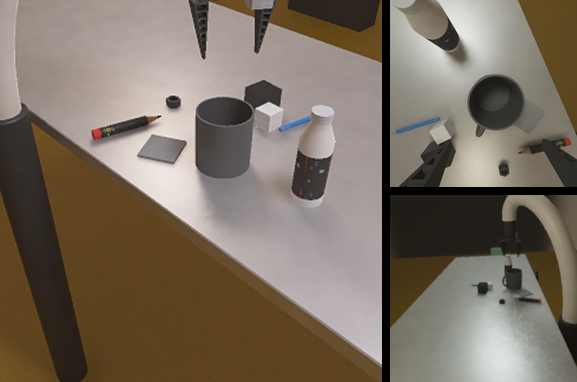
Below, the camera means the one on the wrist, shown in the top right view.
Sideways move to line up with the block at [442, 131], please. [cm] 10.3 cm left or so.
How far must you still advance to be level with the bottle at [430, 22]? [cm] Around 6.7 cm forward.
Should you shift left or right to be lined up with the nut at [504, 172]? right
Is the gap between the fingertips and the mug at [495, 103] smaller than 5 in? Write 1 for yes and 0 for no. 0
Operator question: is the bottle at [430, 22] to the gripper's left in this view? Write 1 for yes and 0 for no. 1
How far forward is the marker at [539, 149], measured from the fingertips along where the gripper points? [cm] I'd say 15.6 cm.
